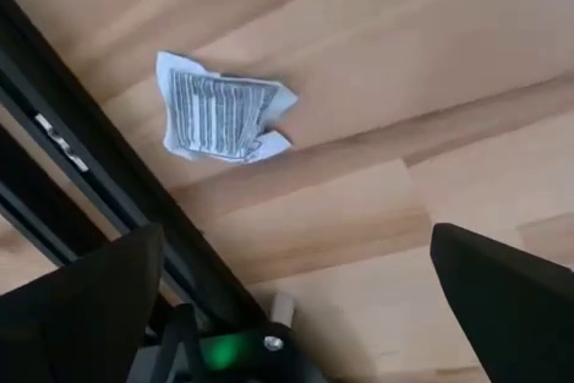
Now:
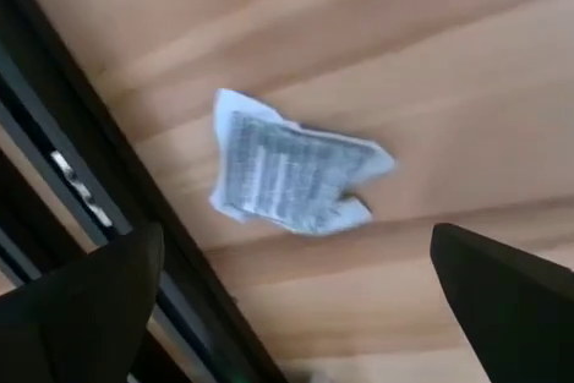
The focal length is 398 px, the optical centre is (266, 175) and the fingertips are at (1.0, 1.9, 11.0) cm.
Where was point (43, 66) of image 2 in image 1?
[22, 47]
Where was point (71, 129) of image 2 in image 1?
[49, 94]
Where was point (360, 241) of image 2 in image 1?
[287, 167]
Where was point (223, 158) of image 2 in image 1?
[168, 108]
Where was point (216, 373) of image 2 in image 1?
[200, 305]
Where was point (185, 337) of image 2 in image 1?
[175, 278]
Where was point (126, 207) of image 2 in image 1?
[100, 157]
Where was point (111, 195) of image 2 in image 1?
[86, 145]
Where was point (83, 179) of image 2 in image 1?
[63, 134]
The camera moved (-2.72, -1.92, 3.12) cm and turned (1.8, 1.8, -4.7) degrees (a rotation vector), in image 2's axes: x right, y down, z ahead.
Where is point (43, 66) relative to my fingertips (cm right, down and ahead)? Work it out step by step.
Match in image 1: (22, 47)
Lens distortion: small
Corrected for the turn = (22, 47) rotated by (-1.8, -1.8, 4.7) degrees = (18, 38)
Disparity in y = 38 - 66 = -28 px
Pixels from centre = 38 - 175 = -137 px
Depth = (focal length * move down - pixels from centre * move ahead) / disparity = (398 * (-1.92) - (-137) * 3.12) / (-28) = (-764.16 - (-427.44)) / (-28) = -336.72 / (-28) = 12.0 cm
Right of the camera = (x - centre x) * depth / focal length = (43 - 266) * 12.0 / 398 = -6.7 cm
Down from the camera = (y - centre y) * depth / focal length = (66 - 175) * 12.0 / 398 = -3.3 cm
From the fingertips = (right, down, depth) - fingertips = (-6.7, -3.3, 12.0) - (1.0, 1.9, 11.0) = (-7.7, -5.2, 1.0) cm
Would the fingertips close on that exact spot? no
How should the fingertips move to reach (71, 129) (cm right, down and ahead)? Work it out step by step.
Match in image 1: (49, 94)
Lens distortion: small
Corrected for the turn = (49, 94) rotated by (-1.8, -1.8, 4.7) degrees = (41, 87)
Disparity in y = 87 - 129 = -42 px
Pixels from centre = 87 - 175 = -88 px
Depth = (focal length * move down - pixels from centre * move ahead) / disparity = (398 * (-1.92) - (-88) * 3.12) / (-42) = (-764.16 - (-274.56)) / (-42) = -489.6 / (-42) = 11.7 cm
Right of the camera = (x - centre x) * depth / focal length = (71 - 266) * 11.7 / 398 = -5.7 cm
Down from the camera = (y - centre y) * depth / focal length = (129 - 175) * 11.7 / 398 = -1.4 cm
From the fingertips = (right, down, depth) - fingertips = (-5.7, -1.4, 11.7) - (1.0, 1.9, 11.0) = (-6.7, -3.3, 0.7) cm
Would the fingertips close on that exact spot? no
